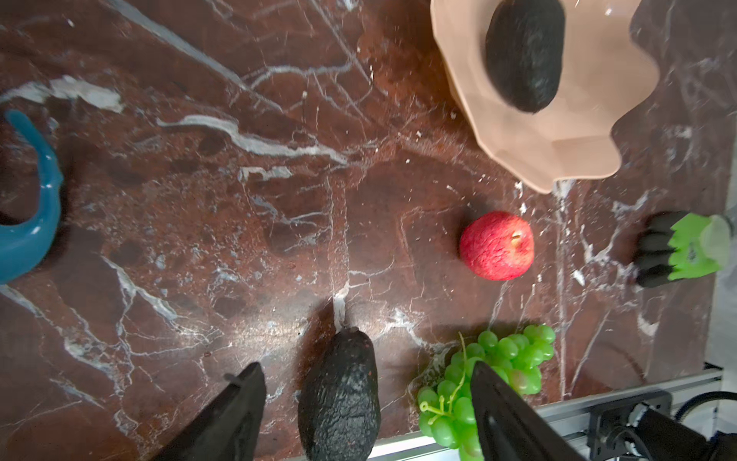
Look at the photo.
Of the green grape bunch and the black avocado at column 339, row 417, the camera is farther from the green grape bunch.
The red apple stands 52 mm high.
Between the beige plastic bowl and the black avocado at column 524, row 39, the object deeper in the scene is the beige plastic bowl.
